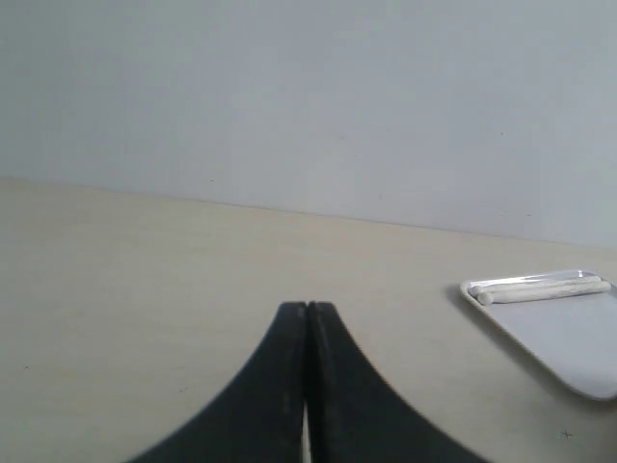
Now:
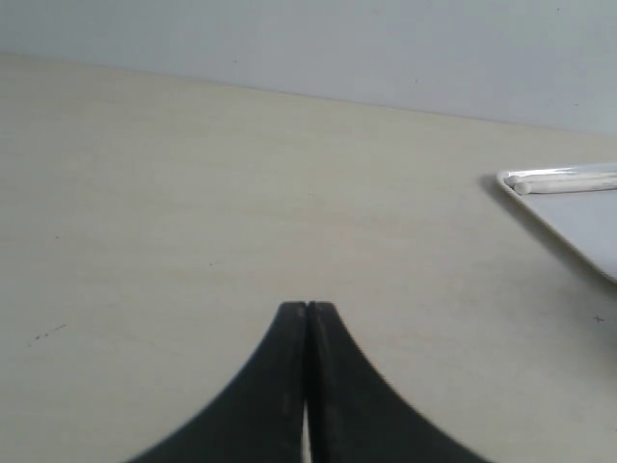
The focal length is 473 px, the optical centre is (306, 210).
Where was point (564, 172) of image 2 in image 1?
[524, 280]
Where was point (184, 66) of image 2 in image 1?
[163, 186]
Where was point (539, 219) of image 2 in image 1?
[503, 330]
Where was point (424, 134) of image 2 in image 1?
[391, 246]
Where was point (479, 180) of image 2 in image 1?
[444, 291]
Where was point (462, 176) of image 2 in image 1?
[428, 287]
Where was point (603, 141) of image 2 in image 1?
[558, 248]
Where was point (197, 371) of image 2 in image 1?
out of view
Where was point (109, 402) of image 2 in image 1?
out of view
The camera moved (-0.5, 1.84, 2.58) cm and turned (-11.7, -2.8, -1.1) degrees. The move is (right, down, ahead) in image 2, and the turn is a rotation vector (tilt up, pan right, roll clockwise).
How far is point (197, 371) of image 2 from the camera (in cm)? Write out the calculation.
Same point in image 1: out of view, so can't triangulate
Estimated depth ≈ 29.7 cm
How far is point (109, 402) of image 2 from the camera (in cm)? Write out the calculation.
Same point in image 1: out of view, so can't triangulate
Estimated depth ≈ 27.2 cm
